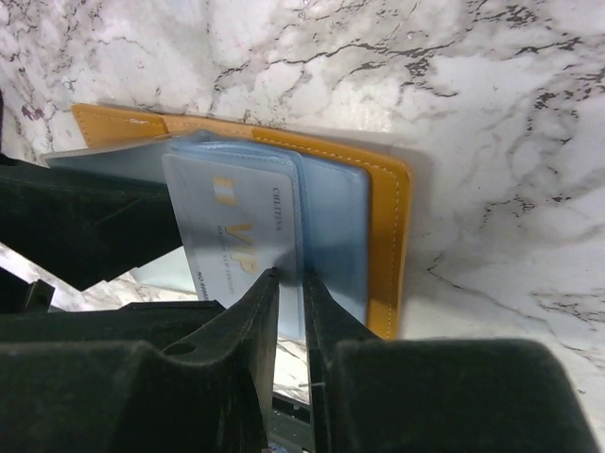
Distance from camera to the point at (82, 281): does it exceed 20 inches? (Y/N) -> N
Pick the farther one: the point at (551, 187) or the point at (301, 84). -> the point at (301, 84)
Which is further off, the point at (292, 291) or the point at (528, 123)? -> the point at (292, 291)
How far back from the lens is the point at (567, 50)? Roughly is fine. -> approximately 3 inches
Please tell me the depth of the point at (312, 249) as seen from the camera. Roughly is fine. -> approximately 5 inches
How far is the point at (312, 249) away from the point at (567, 50)? Roughly is fine. -> approximately 4 inches
